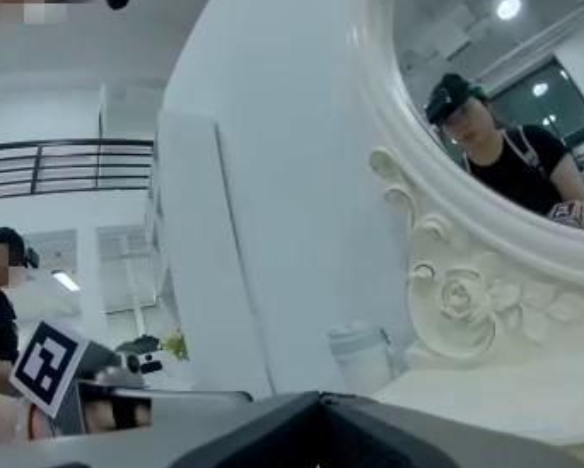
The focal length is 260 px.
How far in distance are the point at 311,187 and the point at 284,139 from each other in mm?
185

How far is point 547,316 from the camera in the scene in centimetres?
18.4

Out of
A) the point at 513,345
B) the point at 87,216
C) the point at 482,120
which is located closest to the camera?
the point at 513,345

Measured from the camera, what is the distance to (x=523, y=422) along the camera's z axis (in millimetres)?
118

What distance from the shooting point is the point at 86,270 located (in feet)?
7.83

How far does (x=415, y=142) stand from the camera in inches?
11.85

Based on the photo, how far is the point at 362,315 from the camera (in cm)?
47.1

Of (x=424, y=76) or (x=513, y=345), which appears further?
(x=424, y=76)

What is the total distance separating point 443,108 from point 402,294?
0.951 feet

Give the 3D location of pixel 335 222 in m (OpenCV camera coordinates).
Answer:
(0.090, -0.024, 0.532)

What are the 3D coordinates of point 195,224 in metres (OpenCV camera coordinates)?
(-0.350, -0.037, 0.918)

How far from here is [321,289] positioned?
573mm

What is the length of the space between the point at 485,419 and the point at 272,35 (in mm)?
1006

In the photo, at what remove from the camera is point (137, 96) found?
412.7 centimetres

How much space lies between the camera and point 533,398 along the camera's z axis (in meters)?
0.14

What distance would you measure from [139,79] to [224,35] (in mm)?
4092

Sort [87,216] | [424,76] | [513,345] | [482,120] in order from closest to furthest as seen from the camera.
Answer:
[513,345] < [482,120] < [424,76] < [87,216]

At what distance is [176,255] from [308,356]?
0.54 meters

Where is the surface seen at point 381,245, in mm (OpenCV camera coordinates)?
(157, 18, 434)

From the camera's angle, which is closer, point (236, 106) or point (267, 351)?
point (267, 351)

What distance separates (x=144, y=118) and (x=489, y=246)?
546.9 centimetres

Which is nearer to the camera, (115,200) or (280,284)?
(280,284)

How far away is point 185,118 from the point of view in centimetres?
107.7
